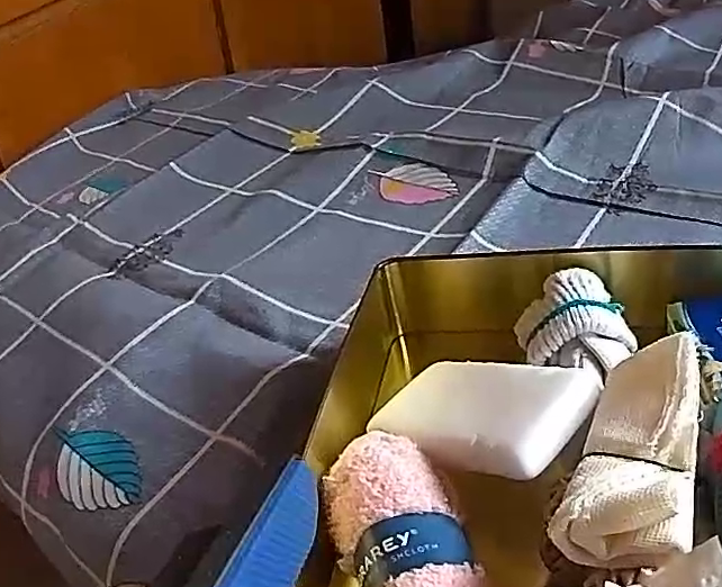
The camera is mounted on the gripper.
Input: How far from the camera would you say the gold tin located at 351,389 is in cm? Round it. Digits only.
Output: 32
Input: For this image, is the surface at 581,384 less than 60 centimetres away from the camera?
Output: yes
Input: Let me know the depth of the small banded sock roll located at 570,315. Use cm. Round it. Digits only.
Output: 31
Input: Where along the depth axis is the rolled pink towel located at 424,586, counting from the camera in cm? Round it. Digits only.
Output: 22
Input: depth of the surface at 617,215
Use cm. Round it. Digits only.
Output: 45
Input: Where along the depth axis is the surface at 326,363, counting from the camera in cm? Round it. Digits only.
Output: 39
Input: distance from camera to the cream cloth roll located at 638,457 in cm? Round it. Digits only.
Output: 23
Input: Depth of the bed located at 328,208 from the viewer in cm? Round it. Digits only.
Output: 53
